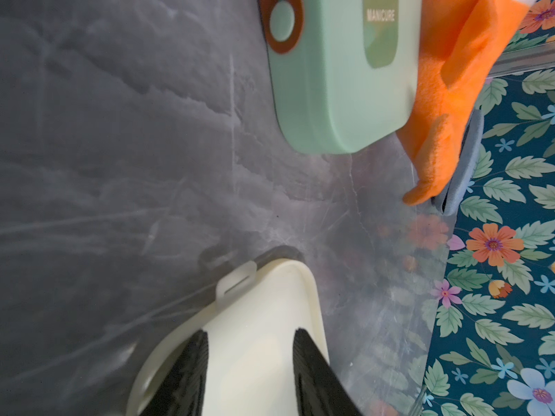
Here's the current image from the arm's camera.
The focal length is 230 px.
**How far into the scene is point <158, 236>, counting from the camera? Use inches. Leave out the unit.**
3.1

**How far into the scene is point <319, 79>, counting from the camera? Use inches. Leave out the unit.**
3.6

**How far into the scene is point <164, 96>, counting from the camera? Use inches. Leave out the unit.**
2.9

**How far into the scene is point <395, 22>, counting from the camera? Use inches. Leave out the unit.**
5.0

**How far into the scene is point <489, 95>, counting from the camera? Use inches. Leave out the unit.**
23.5

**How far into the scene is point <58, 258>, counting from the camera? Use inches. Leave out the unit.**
2.3

